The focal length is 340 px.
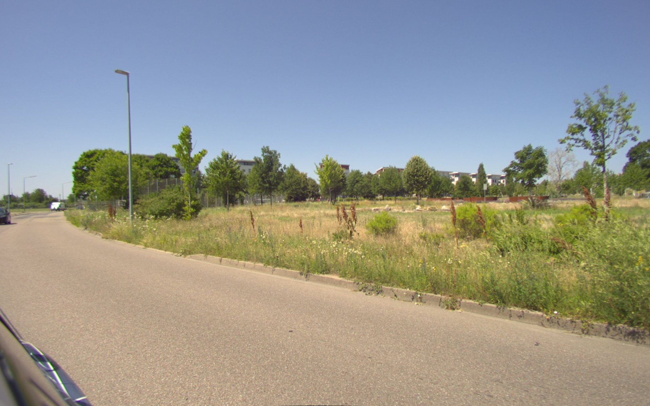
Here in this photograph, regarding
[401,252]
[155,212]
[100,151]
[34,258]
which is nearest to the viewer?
[401,252]

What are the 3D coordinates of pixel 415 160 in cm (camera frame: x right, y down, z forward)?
(1501, -629, 5279)

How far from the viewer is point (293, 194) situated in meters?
75.8

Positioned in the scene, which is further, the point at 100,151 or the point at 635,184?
the point at 100,151

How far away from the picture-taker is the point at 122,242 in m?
14.4

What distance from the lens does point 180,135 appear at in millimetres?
18138

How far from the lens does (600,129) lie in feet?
46.7

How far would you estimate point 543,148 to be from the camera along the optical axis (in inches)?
1125

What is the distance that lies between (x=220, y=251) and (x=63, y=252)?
6.70m

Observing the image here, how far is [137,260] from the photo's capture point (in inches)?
386

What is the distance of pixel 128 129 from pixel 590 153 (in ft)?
72.4

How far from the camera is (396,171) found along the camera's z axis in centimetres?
6509

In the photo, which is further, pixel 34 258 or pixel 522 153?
pixel 522 153

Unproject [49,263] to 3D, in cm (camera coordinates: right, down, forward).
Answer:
(-736, 164, 921)

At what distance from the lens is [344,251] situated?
762 centimetres

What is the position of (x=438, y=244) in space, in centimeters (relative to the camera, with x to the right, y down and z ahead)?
(263, 90, 745)

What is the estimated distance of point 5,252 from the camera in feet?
38.9

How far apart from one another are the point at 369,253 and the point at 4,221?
114 feet

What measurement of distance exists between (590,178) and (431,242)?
198 feet

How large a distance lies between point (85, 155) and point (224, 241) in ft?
273

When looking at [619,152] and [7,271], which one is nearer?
[7,271]

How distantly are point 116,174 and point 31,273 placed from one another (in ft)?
139

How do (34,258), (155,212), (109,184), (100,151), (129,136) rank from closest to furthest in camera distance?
1. (34,258)
2. (129,136)
3. (155,212)
4. (109,184)
5. (100,151)
